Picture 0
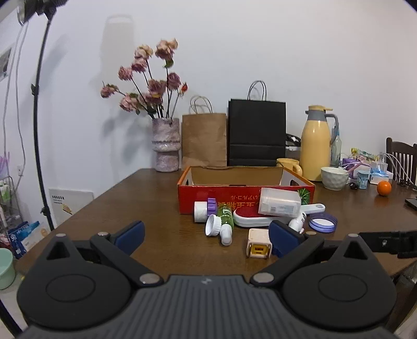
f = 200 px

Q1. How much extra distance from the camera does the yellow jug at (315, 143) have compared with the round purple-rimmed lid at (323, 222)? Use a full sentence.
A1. How much farther the yellow jug at (315, 143) is than the round purple-rimmed lid at (323, 222) from the camera: 13.1 inches.

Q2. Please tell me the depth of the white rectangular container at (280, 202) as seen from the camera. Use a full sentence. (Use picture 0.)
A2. The depth of the white rectangular container at (280, 202) is 13.9 inches.

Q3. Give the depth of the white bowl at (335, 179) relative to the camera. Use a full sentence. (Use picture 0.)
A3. The depth of the white bowl at (335, 179) is 22.6 inches.

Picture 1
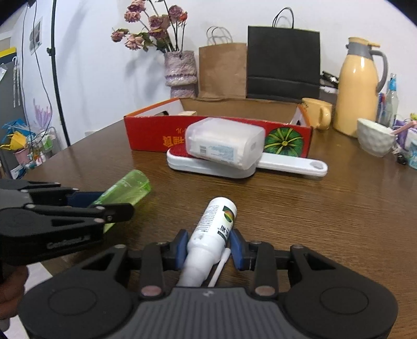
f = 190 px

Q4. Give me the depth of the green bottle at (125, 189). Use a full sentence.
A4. The camera sees the green bottle at (125, 189) at a depth of 7.4 inches.

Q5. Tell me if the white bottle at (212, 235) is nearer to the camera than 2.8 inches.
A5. no

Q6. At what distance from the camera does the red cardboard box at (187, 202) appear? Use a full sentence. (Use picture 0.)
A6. The red cardboard box at (187, 202) appears at a camera distance of 16.8 inches.

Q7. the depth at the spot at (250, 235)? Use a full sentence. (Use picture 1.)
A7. Looking through the camera, the spot at (250, 235) is about 7.0 inches away.

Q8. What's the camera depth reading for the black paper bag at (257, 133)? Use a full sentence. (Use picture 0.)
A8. Relative to the camera, the black paper bag at (257, 133) sits at a depth of 31.9 inches.

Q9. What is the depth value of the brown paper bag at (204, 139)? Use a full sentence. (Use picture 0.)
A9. The depth of the brown paper bag at (204, 139) is 34.2 inches.

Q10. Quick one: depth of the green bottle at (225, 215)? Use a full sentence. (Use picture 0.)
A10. Along the camera's viewing axis, the green bottle at (225, 215) is 14.5 inches out.

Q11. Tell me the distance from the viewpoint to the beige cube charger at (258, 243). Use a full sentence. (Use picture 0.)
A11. Along the camera's viewing axis, the beige cube charger at (258, 243) is 11.0 inches out.

